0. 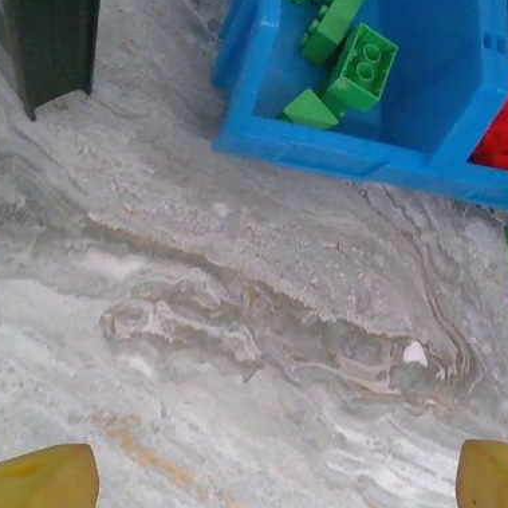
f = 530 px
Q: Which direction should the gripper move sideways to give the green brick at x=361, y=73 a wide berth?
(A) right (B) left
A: B
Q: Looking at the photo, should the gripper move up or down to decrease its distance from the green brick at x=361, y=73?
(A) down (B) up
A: B
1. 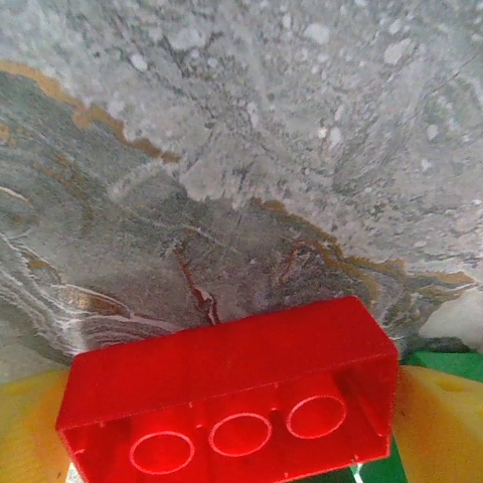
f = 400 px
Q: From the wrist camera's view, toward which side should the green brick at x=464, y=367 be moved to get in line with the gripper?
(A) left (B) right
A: A
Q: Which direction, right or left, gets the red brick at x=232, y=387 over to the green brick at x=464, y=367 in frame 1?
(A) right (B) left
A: A
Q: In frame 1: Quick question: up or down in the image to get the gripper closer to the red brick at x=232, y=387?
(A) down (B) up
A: B
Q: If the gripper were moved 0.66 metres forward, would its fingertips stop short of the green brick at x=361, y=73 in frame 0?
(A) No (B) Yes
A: A
